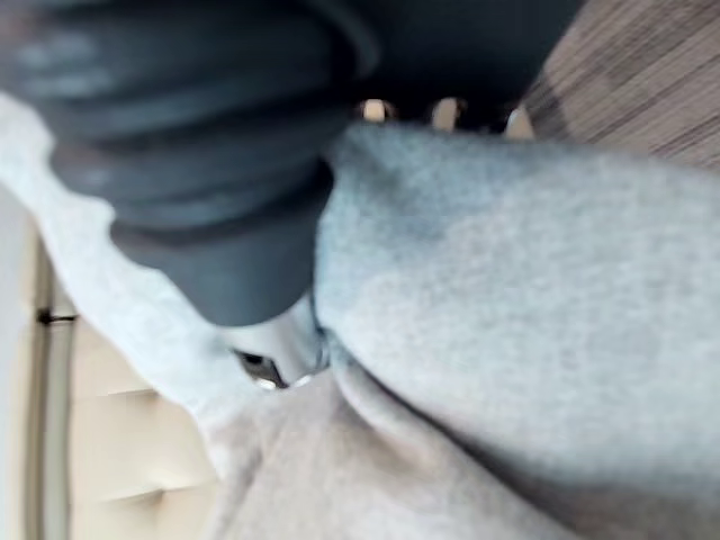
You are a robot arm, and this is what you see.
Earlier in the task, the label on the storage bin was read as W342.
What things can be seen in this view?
Dark ridged gripper part, light blue-grey fabric, beige-grey fabric, cream padded panel, brown striped surface

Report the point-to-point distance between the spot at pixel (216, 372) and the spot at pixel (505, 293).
8.0 centimeters.

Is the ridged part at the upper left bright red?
No, the ridged part at the upper left is dark, close to black.

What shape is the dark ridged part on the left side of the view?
It is roughly cylindrical, with ridges around it, and narrows toward its lower end.

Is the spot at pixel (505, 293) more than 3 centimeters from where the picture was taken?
Yes.

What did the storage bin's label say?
W342

